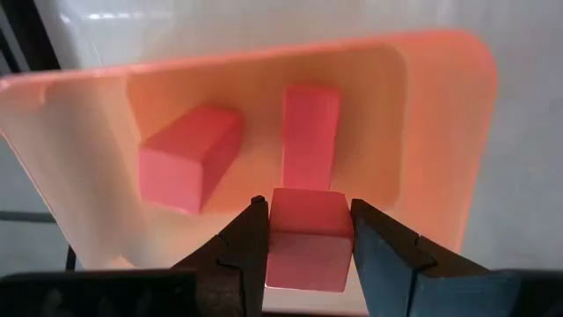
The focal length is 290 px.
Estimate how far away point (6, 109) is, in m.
0.114
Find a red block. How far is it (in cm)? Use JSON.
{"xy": [188, 154], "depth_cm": 12.2}
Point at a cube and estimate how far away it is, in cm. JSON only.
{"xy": [311, 229], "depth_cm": 9.7}
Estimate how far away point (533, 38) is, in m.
0.133
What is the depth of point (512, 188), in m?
0.170
